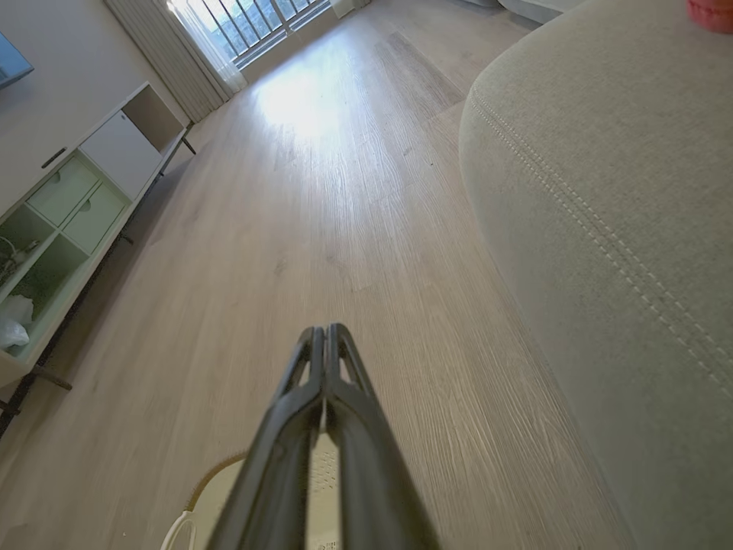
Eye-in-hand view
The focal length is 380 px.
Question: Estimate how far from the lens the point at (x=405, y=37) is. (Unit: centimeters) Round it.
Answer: I'd say 185 centimeters.

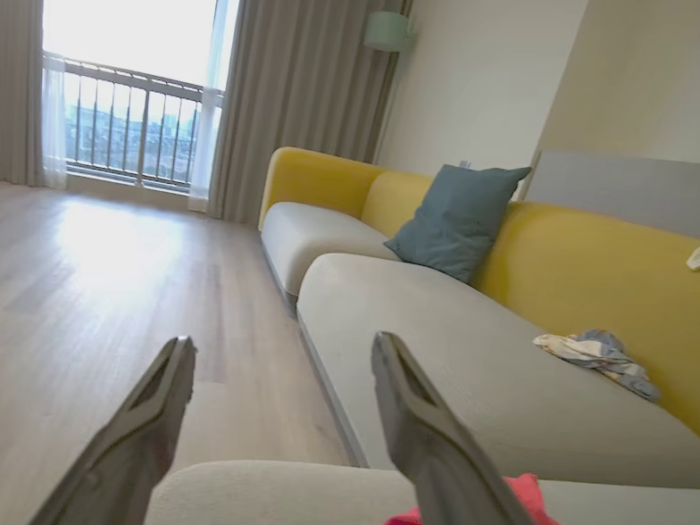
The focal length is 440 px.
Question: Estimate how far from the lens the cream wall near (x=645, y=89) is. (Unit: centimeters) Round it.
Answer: I'd say 195 centimeters.

